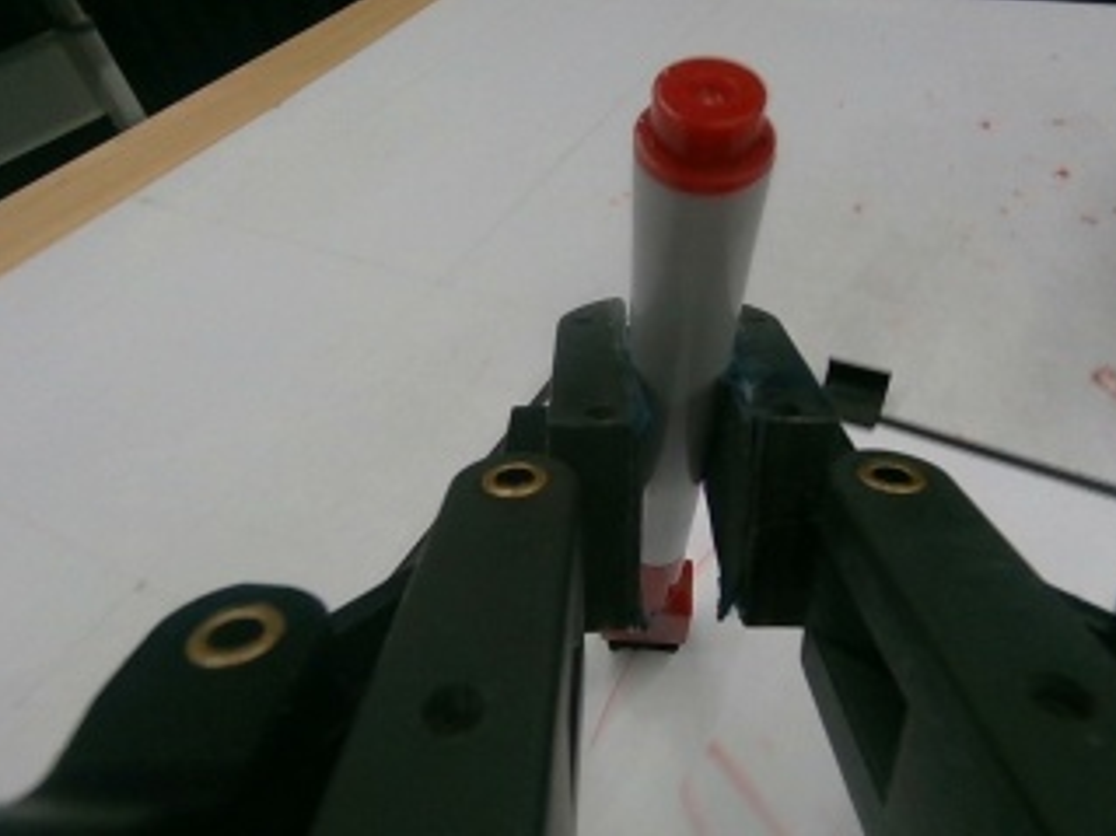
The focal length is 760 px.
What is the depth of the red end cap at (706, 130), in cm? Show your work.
Actual size: about 1.2 cm
Edge pixels: (706, 61), (706, 194)
Apparent size = 194 - 61 = 133 px
Depth = focal length * actual size / apparent size = 760 * 1.2 / 133 = 6.9 cm
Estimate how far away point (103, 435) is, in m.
0.209
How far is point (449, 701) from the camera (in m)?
0.053
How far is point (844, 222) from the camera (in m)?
0.250
